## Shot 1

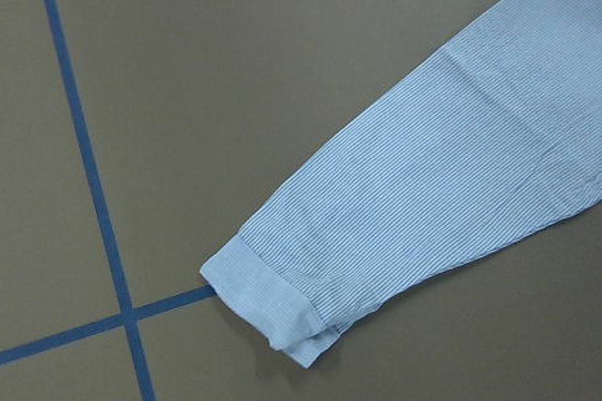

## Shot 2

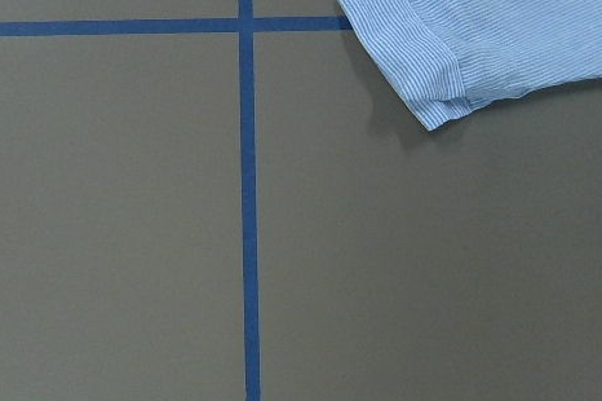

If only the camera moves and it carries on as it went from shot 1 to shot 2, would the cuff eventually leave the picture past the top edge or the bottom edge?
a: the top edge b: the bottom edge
a
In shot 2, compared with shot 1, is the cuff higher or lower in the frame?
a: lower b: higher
b
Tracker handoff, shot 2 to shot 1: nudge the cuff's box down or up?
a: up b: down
b
